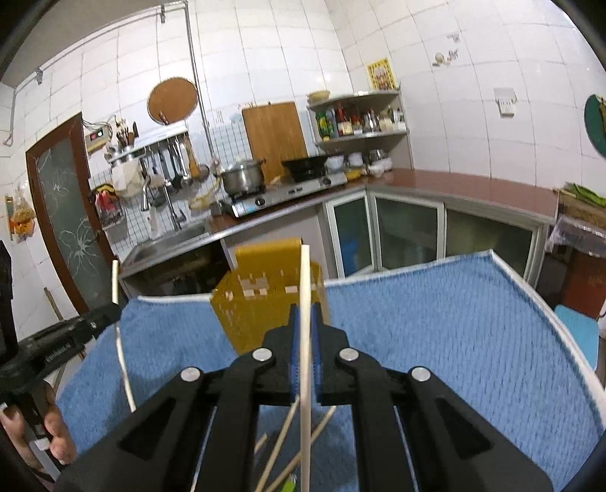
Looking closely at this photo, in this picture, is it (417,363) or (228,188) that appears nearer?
(417,363)

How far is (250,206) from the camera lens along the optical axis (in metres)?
1.16

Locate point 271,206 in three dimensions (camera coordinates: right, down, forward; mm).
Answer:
(-172, -228, 1236)

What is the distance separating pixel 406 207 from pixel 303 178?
0.64 meters

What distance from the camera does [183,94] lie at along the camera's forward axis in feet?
3.87

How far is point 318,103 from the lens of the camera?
5.024 ft

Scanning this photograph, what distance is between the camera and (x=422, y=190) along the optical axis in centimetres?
102.3

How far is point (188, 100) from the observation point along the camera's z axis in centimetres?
121.3

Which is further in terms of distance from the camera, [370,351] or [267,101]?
[267,101]

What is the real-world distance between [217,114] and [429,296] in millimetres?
1652

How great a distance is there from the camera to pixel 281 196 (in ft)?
4.02

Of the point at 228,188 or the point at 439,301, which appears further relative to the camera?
the point at 228,188

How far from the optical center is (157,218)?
4.418ft

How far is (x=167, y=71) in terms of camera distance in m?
1.07

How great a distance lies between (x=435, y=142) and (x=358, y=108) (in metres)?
0.67

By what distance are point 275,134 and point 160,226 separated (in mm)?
1052

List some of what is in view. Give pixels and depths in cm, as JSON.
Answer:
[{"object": "blue towel", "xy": [455, 340], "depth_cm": 28.2}]

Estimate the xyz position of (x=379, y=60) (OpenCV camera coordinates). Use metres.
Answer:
(0.612, -1.521, 1.348)
